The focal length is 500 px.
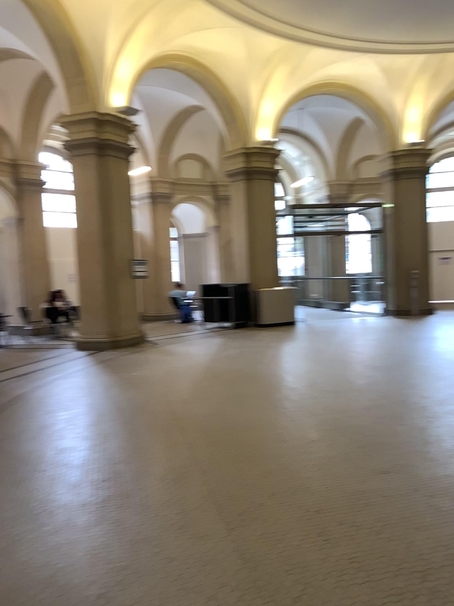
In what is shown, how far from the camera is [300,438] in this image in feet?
13.8

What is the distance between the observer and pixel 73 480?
3545 millimetres

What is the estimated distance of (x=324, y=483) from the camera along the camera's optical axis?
3.31 m

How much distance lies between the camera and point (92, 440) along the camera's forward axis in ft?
14.3

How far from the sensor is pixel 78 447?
420 centimetres

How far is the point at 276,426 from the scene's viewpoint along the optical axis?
454 centimetres

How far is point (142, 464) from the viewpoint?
12.4 ft

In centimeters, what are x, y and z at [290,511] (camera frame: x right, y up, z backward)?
(37, -123, -294)

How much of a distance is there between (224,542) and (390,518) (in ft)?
3.11

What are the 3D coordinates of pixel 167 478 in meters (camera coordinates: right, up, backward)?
(-0.42, -1.23, -3.51)

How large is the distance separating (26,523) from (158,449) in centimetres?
129

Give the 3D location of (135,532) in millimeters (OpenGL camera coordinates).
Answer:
(-517, -1283, -2793)

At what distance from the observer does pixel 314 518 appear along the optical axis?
9.36 feet

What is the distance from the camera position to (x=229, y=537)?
2.69 metres
